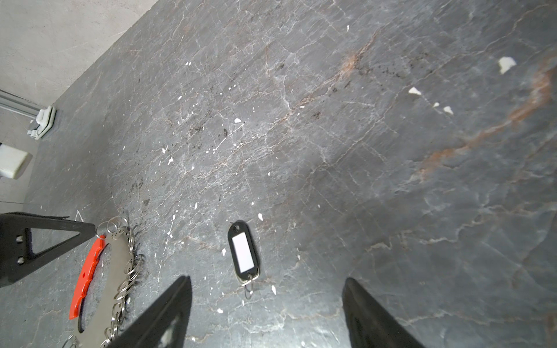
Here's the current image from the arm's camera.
Input: The camera is staying still. Which way should the red curved grip move so it's centred from side to side in the photo?
Output: right
Input: quick one: gripper goes right, does it move away from the key fob? True or false?
Output: True.
